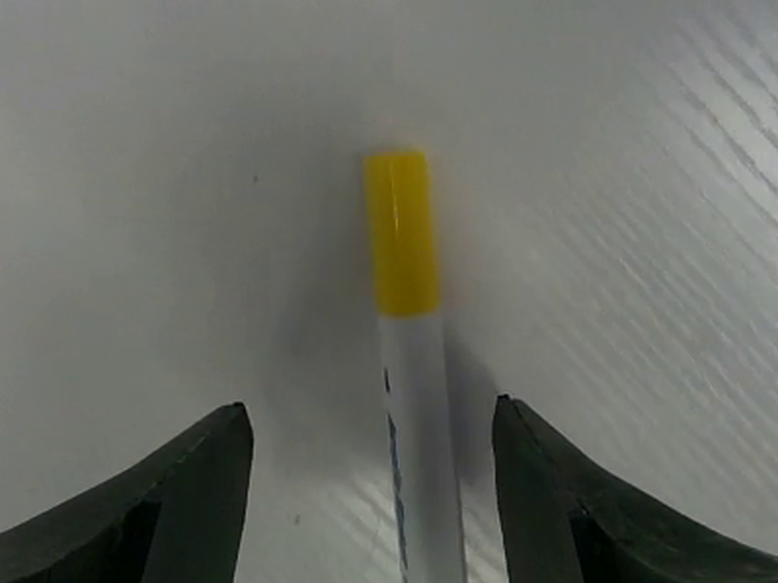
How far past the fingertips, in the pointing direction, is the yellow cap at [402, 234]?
Around 0.024 metres.
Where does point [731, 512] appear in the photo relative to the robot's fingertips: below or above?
Below.
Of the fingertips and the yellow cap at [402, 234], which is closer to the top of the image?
The yellow cap at [402, 234].
